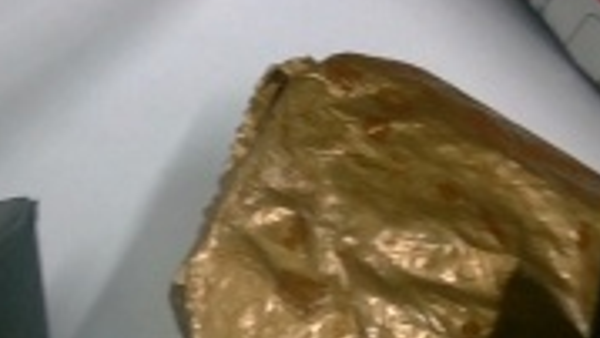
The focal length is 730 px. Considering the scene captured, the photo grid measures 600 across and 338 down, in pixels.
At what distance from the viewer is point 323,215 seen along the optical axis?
0.307 feet

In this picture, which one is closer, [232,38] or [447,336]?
[447,336]

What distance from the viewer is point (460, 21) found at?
178 millimetres

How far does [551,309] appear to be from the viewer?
0.289 feet

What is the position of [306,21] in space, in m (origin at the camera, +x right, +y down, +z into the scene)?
(0.001, -0.031, 0.159)

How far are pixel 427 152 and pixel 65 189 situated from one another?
0.057 metres

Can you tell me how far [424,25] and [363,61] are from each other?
0.200 ft

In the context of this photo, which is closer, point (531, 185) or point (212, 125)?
point (531, 185)

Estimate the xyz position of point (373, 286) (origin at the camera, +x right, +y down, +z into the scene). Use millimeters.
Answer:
(9, 15, 89)

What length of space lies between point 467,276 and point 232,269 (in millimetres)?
30

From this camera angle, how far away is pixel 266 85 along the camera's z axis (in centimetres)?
10.8

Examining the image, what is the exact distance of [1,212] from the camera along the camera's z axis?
87 millimetres

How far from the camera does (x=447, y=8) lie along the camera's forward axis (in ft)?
0.587

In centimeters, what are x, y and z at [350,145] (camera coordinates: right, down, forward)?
(0.7, -0.3, 10.3)

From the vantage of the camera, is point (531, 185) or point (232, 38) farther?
point (232, 38)

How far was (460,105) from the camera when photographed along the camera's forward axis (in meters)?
0.108

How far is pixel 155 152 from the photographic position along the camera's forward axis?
127mm

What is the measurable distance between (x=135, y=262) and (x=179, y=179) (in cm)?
1.8

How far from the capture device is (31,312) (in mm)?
86

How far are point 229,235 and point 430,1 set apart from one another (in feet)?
0.356
